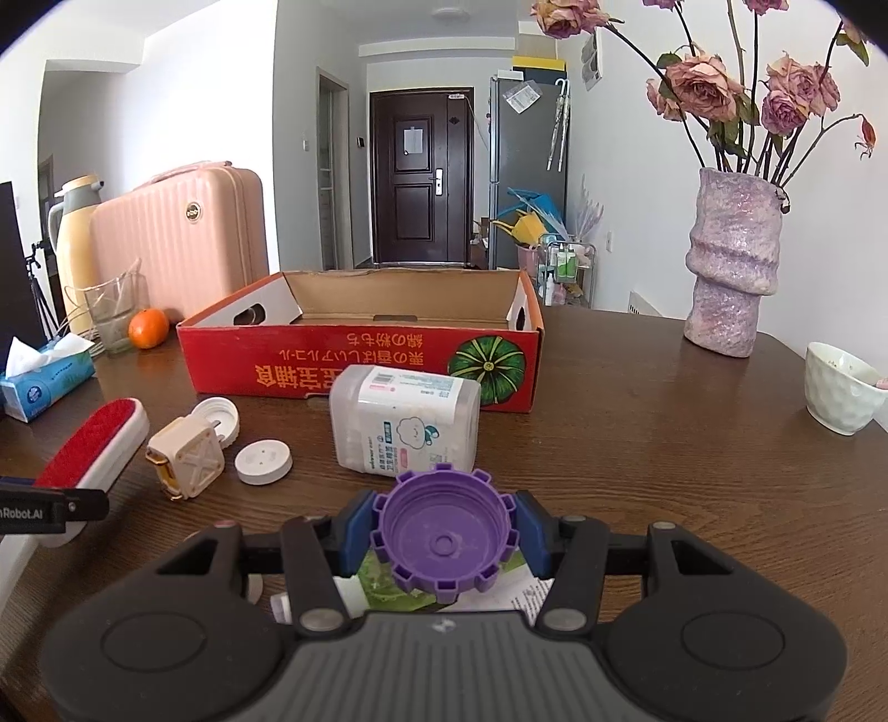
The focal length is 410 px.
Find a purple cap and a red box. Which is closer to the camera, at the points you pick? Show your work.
Purple cap: pixel (445, 533), depth ≈ 13.6 cm
Red box: pixel (362, 332), depth ≈ 30.4 cm
Compare the depths: 13.6 < 30.4
Answer: purple cap
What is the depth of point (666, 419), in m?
0.32
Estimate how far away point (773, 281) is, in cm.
38.6
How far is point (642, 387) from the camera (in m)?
0.37
